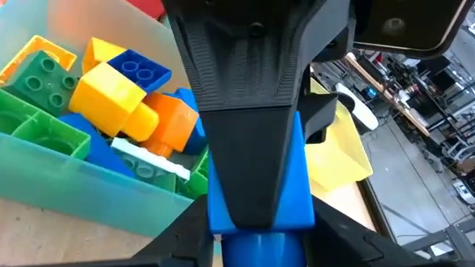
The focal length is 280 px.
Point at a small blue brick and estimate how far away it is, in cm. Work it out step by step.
Location: (143, 71)
Opposite edges: (115, 57), (163, 83)
Size in the image = √((163 - 115)² + (83 - 57)²) = 55 px
Physical size ≈ 4.2 cm
Depth = focal length × physical size / size in the image = 280 × 4.2 / 55 = 21.4 cm
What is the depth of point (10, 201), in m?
0.17
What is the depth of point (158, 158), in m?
0.22
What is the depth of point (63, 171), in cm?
14.1
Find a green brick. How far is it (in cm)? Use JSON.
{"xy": [42, 84], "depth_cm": 18.0}
